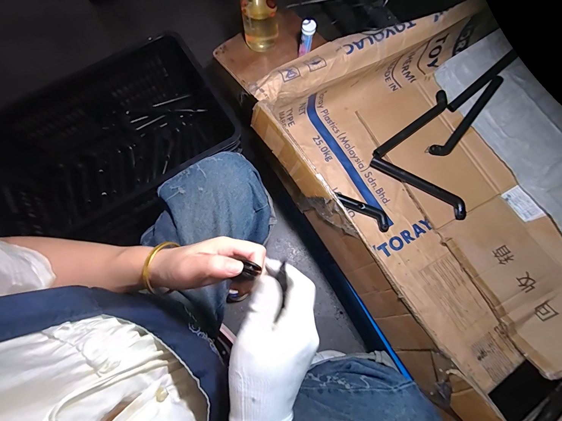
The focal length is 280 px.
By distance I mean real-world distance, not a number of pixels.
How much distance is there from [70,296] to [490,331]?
74.8cm

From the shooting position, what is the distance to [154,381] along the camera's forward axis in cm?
23.9

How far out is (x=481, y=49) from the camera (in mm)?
685

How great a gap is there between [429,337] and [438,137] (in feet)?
1.55

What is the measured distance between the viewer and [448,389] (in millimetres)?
482

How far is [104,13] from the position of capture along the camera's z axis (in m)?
1.15

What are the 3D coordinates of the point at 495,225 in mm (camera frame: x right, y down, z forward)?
(491, 33, 638)

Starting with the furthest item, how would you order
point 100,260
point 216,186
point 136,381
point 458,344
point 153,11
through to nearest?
point 153,11 → point 458,344 → point 216,186 → point 100,260 → point 136,381

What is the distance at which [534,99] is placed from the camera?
644 mm

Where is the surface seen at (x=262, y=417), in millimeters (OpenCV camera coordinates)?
(-14, 162, 218)

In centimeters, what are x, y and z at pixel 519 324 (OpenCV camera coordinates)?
(49.4, 23.7, 57.8)

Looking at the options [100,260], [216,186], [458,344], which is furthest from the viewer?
[458,344]

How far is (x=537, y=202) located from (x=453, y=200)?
0.17 metres

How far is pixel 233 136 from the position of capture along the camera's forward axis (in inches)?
24.63

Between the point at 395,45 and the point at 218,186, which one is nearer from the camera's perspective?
the point at 218,186

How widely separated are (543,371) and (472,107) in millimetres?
579

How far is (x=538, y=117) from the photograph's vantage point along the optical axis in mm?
637

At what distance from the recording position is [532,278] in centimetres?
59.4

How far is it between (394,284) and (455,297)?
217mm

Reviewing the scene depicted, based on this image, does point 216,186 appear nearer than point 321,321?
Yes

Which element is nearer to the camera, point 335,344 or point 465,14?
point 465,14

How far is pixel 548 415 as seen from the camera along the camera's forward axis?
1.772 feet

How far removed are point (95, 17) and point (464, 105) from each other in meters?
1.41
